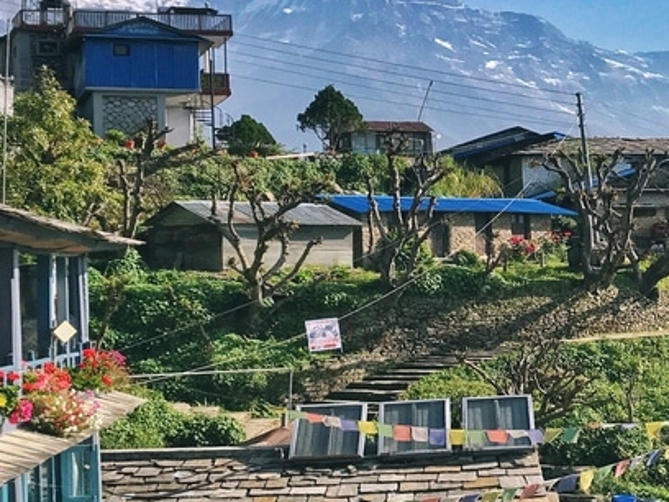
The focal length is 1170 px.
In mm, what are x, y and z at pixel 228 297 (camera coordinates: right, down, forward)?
(-3057, 1411, 37090)

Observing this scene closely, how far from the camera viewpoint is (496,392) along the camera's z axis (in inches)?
1267

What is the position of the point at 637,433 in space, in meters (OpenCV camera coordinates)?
(7.03, 4.31, 26.69)

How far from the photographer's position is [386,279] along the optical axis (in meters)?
37.2

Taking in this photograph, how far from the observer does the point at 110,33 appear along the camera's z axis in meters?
53.7

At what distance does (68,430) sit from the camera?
48.6ft

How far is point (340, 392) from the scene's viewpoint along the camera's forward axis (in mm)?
33752

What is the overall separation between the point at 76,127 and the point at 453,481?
20.7m

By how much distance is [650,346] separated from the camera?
35871mm

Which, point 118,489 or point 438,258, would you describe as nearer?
point 118,489

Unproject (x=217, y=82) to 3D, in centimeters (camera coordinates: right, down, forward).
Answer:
(-537, -805, 5799)

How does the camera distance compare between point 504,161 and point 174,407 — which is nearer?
point 174,407

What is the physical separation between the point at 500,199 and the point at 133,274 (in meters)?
21.7

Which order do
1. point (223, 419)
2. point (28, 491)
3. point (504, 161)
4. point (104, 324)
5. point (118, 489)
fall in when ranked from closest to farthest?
point (28, 491), point (118, 489), point (223, 419), point (104, 324), point (504, 161)

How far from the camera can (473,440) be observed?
20848mm

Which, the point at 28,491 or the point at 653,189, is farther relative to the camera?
the point at 653,189

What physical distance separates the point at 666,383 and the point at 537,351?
397 centimetres

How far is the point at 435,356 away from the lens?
3575cm

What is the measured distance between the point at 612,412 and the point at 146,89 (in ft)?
97.2

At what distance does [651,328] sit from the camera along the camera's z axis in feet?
125

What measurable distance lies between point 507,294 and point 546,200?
64.5 ft

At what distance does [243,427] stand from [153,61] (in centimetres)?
2762

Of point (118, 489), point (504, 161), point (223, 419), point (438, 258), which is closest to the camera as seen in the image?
point (118, 489)
